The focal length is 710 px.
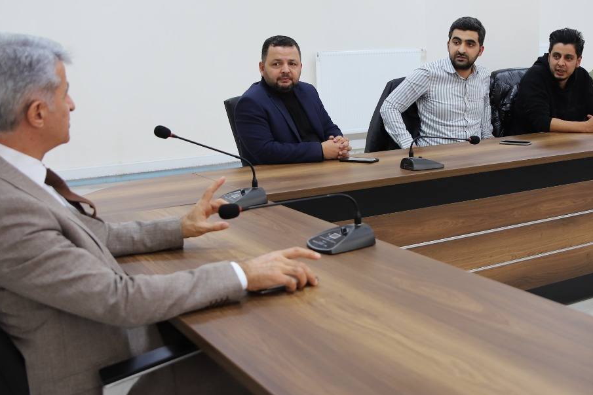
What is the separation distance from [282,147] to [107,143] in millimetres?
3572

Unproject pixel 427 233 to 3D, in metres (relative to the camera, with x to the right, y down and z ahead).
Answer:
(0.54, 0.15, 2.88)

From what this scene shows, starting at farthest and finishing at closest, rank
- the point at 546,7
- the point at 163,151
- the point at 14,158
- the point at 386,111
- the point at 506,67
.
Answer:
the point at 546,7 → the point at 163,151 → the point at 506,67 → the point at 386,111 → the point at 14,158

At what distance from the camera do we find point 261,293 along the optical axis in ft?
5.08

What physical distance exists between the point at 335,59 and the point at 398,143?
11.5 ft

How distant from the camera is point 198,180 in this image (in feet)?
9.86

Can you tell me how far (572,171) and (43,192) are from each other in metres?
2.42

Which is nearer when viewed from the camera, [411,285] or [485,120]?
[411,285]

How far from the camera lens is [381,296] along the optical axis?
4.83 ft

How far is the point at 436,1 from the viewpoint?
4.88m

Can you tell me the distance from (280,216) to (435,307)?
941 millimetres

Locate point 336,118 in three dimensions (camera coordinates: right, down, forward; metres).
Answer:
(0.42, -0.82, 7.29)

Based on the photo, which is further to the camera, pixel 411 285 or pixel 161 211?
pixel 161 211

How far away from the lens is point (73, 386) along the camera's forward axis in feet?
4.69

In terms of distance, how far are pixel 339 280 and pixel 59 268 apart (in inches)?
23.2

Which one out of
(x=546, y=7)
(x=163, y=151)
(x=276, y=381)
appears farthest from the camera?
(x=546, y=7)

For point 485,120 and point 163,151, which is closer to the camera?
point 485,120

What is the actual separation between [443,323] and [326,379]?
29cm

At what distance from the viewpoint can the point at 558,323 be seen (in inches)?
49.6

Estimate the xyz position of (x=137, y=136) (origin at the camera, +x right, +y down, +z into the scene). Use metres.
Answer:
(-1.41, -0.55, 6.46)

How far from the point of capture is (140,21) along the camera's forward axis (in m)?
6.35

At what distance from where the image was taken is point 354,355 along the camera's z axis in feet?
3.95

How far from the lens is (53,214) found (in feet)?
4.63
